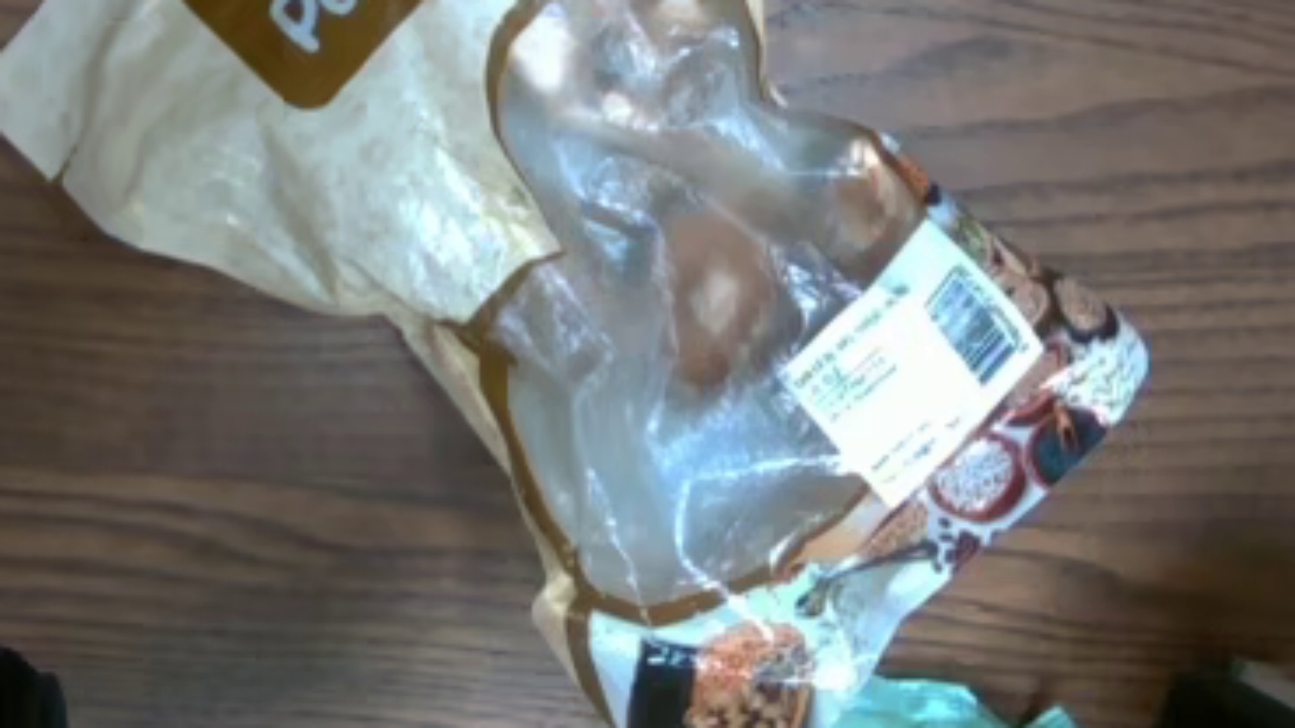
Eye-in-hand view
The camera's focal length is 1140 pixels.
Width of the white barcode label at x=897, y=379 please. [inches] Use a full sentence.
A grasp on the white barcode label at x=897, y=379 requires a jaw opening of about 1.8 inches.
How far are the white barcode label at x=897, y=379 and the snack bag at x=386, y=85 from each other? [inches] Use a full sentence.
As the crow flies, the white barcode label at x=897, y=379 to the snack bag at x=386, y=85 is 4.6 inches.
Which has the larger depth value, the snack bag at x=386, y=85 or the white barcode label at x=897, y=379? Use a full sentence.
Measured from the camera, the farther of the snack bag at x=386, y=85 and the white barcode label at x=897, y=379 is the white barcode label.
